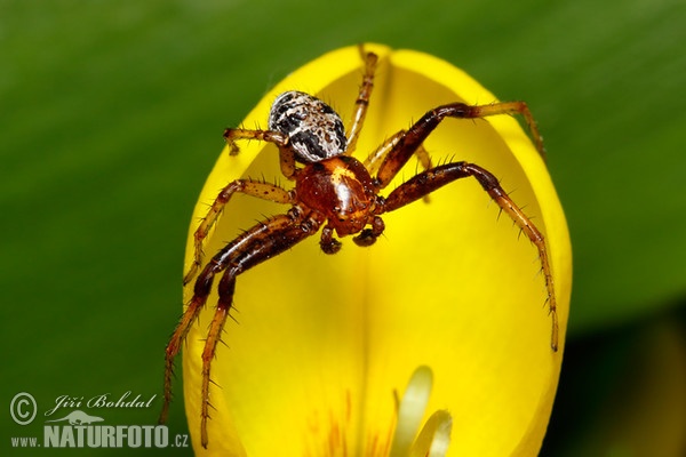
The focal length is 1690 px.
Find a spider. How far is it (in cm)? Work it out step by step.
Location: (328, 201)
Opposite edges: (184, 280), (524, 102)
Apparent size = √((524 − 184)² + (280 − 102)²) = 384 px
Real size ≈ 1.2 cm
Depth = focal length × real size / apparent size = 1690 × 1.2 / 384 = 5.3 cm
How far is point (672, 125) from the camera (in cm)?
5.4
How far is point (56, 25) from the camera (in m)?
0.05
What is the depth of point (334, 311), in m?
0.05
